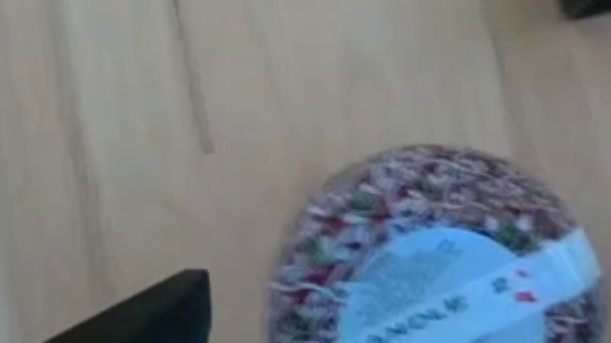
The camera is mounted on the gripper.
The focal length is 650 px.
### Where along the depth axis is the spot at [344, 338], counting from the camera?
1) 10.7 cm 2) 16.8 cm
1

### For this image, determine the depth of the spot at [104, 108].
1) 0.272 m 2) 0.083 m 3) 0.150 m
3

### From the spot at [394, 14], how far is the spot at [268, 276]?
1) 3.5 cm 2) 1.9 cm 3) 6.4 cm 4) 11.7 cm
3

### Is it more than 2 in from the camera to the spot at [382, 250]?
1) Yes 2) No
1

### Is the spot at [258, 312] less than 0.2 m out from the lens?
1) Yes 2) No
1

